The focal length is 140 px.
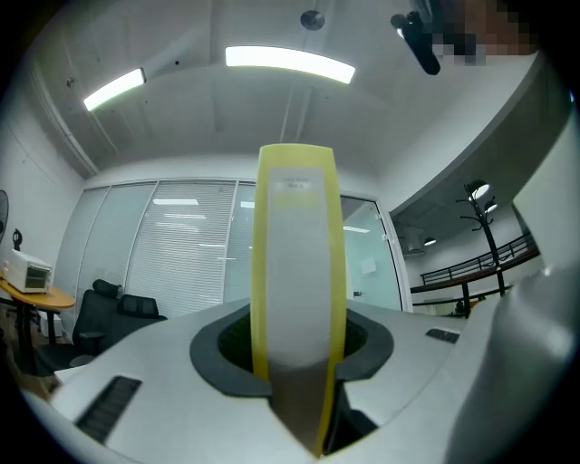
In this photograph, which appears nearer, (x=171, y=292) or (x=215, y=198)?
(x=171, y=292)

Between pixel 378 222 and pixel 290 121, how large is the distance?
6.824 ft

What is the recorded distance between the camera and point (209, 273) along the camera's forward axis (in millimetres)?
1060

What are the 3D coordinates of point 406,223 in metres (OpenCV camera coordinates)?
(4.162, -0.216, 3.943)

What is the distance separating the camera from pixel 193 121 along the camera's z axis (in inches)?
64.42

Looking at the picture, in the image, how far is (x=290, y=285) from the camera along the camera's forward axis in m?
0.066

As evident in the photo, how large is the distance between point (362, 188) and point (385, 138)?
1.058 metres

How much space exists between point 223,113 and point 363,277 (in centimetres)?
343.7

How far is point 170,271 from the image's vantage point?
3.220ft

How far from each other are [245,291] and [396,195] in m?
2.336

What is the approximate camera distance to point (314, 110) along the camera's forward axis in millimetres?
1710

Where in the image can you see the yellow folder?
[296,271]

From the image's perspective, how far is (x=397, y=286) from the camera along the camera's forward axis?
1401mm

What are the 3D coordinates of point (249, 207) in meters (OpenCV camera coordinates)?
(-0.405, -0.227, 1.398)

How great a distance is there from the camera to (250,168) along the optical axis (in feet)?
5.308

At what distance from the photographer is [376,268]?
1749mm

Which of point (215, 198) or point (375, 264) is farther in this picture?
point (375, 264)

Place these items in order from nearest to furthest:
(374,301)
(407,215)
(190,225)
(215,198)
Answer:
(190,225), (215,198), (374,301), (407,215)
